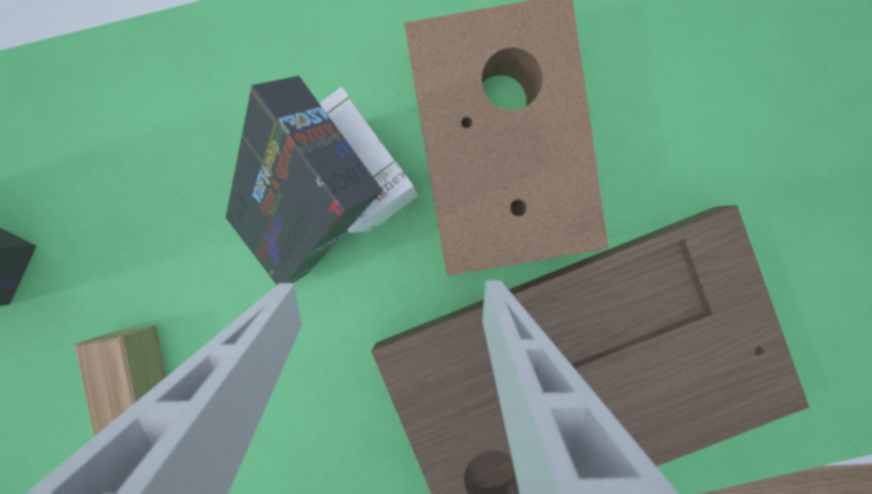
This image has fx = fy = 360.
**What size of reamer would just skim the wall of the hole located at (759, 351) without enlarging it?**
0.2 in.

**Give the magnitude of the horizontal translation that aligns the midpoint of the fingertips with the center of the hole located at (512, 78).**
4.0 in.

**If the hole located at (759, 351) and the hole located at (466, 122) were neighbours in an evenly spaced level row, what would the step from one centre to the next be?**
7.5 in.

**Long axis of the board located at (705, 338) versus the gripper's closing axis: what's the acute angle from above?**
22°.

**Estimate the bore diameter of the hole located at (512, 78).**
1.1 in.

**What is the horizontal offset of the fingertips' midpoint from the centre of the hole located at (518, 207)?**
2.4 in.

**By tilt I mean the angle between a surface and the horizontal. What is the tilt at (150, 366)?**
90°.

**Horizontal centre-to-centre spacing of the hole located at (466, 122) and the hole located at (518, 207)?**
1.8 in.

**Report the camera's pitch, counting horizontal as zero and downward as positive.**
87°.

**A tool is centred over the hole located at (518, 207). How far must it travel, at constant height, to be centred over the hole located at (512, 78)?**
2.3 in.

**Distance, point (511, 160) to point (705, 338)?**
5.4 in.

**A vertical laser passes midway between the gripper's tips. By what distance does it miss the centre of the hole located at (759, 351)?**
7.3 in.

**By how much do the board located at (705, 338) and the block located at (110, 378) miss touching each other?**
4.7 in.

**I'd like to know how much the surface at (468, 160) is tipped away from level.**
0°.

